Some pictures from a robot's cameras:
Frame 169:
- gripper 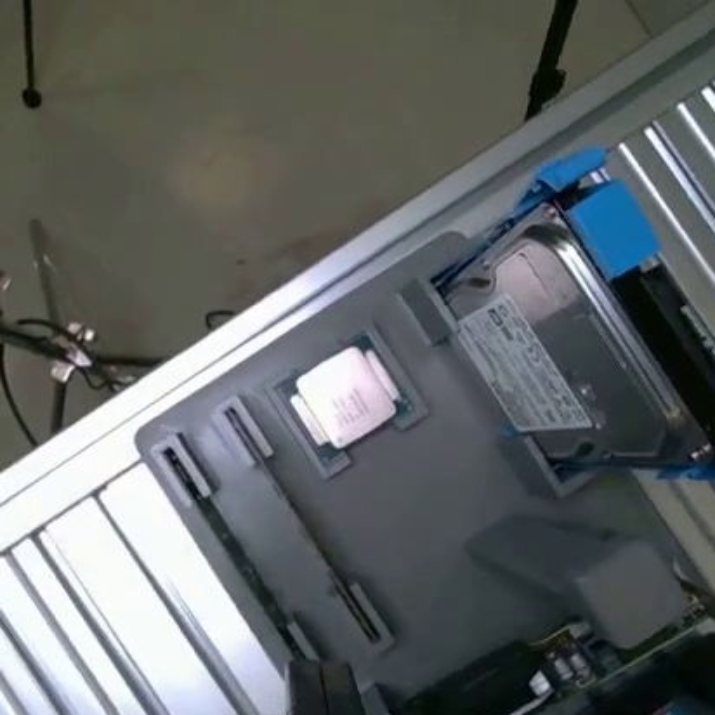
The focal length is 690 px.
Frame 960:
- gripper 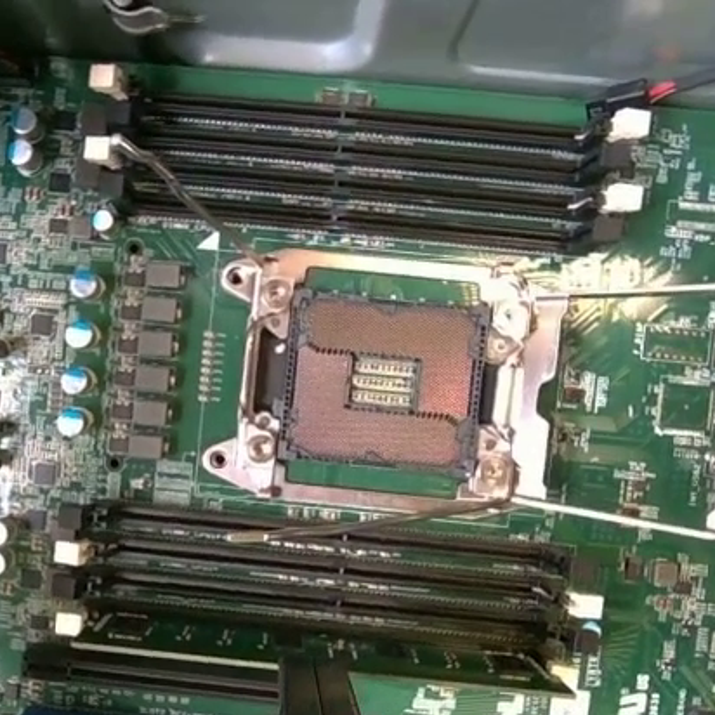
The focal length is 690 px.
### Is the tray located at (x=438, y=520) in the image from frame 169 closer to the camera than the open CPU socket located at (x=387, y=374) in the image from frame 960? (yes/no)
No.

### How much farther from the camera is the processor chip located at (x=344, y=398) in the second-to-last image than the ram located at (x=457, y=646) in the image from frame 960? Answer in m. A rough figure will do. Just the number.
0.14

